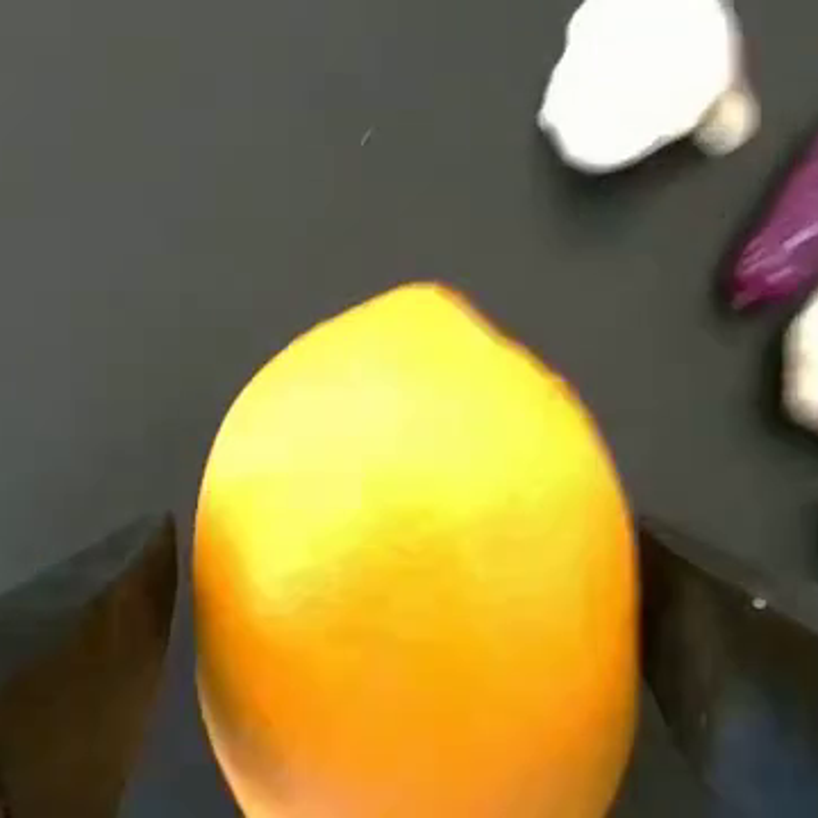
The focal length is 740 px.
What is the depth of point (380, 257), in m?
0.137
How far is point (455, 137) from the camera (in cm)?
14.1
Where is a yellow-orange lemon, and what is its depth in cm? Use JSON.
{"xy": [419, 582], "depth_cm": 7.2}
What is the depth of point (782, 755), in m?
0.069
